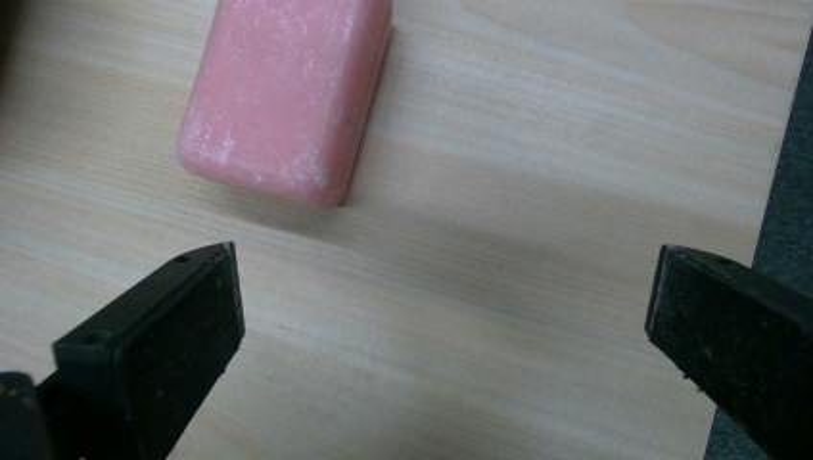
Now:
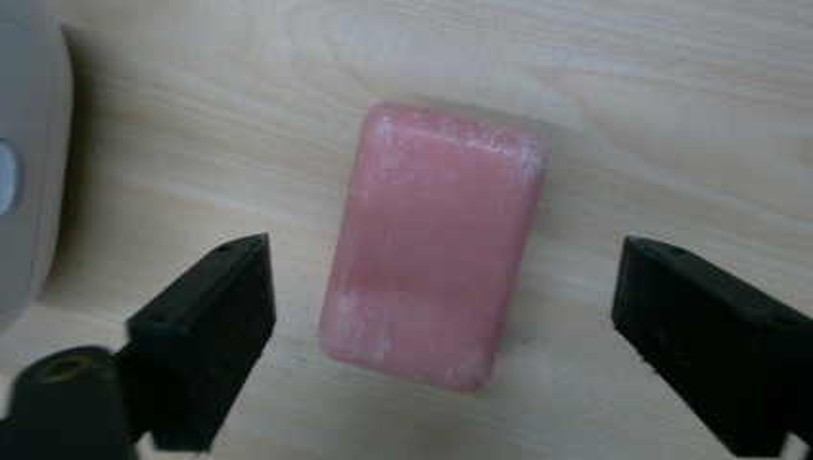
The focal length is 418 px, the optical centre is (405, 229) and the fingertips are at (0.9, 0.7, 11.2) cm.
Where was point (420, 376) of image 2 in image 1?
[260, 176]
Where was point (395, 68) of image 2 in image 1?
out of view
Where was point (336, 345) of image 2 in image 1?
[187, 148]
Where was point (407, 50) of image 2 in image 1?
out of view
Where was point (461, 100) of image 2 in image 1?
out of view
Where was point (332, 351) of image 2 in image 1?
[184, 156]
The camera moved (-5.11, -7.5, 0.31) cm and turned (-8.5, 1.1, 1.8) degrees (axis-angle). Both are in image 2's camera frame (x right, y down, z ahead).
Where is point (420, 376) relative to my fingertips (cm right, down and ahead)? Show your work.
Same point in image 1: (260, 176)
Lens distortion: small
Corrected for the turn = (260, 176) rotated by (8.5, -1.1, -1.8) degrees = (244, 116)
Shift in y = 116 - 376 = -260 px
Pixels from centre = 116 - 229 = -113 px
Depth = (focal length * move down - pixels from centre * move ahead) / shift = (418 * (-7.5) - (-113) * 0.31) / (-260) = (-3135 - (-35.03)) / (-260) = -3099.97 / (-260) = 11.9 cm
Right of the camera = (x - centre x) * depth / focal length = (420 - 405) * 11.9 / 418 = 0.4 cm
Down from the camera = (y - centre y) * depth / focal length = (376 - 229) * 11.9 / 418 = 4.2 cm
Offset = (right, down, depth) - fingertips = (0.4, 4.2, 11.9) - (0.9, 0.7, 11.2) = (-0.5, 3.5, 0.7) cm
Between the fingers? no
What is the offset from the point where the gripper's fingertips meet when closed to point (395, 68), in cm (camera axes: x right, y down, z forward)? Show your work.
Same point in image 1: out of view, so can't triangulate
Depth ≈ 14.1 cm
Right of the camera = (x - centre x) * depth / focal length = (395 - 405) * 14.1 / 418 = -0.3 cm
Down from the camera = (y - centre y) * depth / focal length = (68 - 229) * 14.1 / 418 = -5.4 cm
Offset = (right, down, depth) - fingertips = (-0.3, -5.4, 14.1) - (0.9, 0.7, 11.2) = (-1.2, -6.1, 2.9) cm
Between the fingers? no
